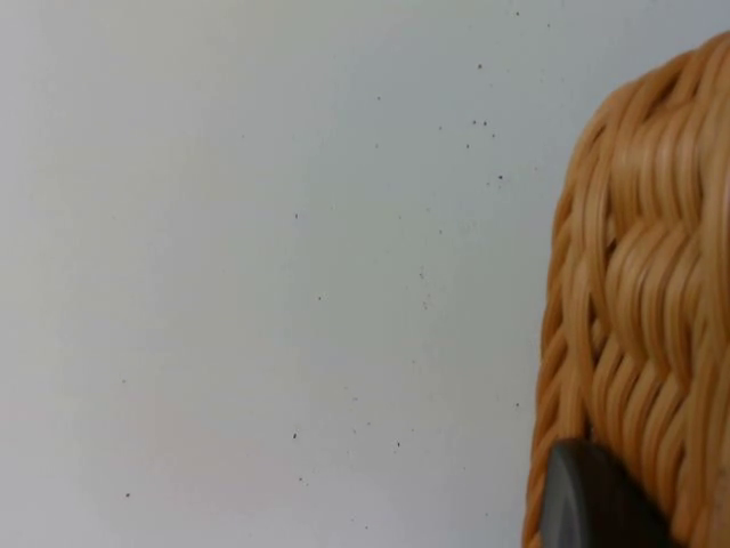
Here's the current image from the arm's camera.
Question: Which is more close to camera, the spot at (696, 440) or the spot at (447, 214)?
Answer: The spot at (696, 440).

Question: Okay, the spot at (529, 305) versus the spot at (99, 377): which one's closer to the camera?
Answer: The spot at (99, 377).

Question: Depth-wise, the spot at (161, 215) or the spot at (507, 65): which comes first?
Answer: The spot at (161, 215).

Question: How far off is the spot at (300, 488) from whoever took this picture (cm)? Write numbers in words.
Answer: Twenty-four centimetres.

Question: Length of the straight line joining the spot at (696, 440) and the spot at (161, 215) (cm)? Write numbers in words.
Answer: Seventeen centimetres.

